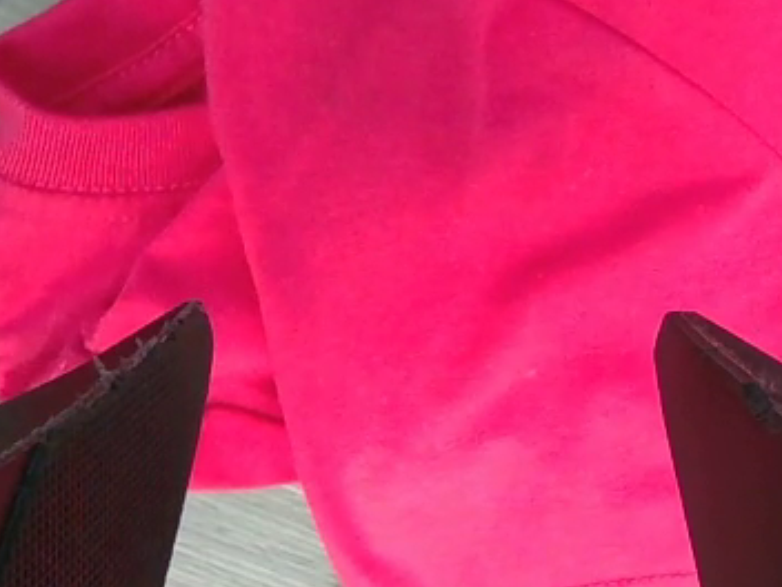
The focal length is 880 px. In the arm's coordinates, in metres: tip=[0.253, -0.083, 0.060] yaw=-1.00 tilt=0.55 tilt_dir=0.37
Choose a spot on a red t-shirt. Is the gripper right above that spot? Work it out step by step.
Red t-shirt: at (554, 21)
Where the gripper would land: (418, 252)
Gap right in the picture ≈ 0.027 m
Gap up in the picture ≈ 0.048 m
Picture right, in the arm's axes = (cos(yaw), sin(yaw)) = (cos(-1.00), sin(-1.00)) = (0.540, -0.841)
Picture up, in the arm's axes = (-sin(yaw), cos(yaw)) = (0.841, 0.540)
Move = gap right × picture right + gap up × picture up = 0.027 × (0.540, -0.841) + 0.048 × (0.841, 0.540) = (0.055, 0.003) m
Goal = tip + move = (0.253, -0.083) + (0.055, 0.003) = (0.308, -0.080) m
Distance to move = √(0.055² + 0.003²) = 0.055 m
Lined up (within 0.02 m)? 0.055 ≥ 0.02, so no
